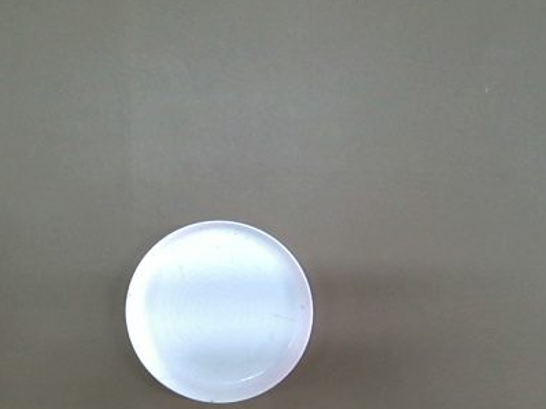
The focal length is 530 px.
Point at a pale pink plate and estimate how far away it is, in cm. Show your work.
Location: (220, 313)
Opposite edges: (125, 312), (313, 312)
Size in the image = 313 - 125 = 188 px
Physical size ≈ 18.8 cm
Depth = focal length · physical size / size in the image = 530 · 18.8 / 188 = 53.0 cm
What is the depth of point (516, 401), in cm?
56.6
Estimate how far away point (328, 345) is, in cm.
55.2
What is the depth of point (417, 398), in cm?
56.3
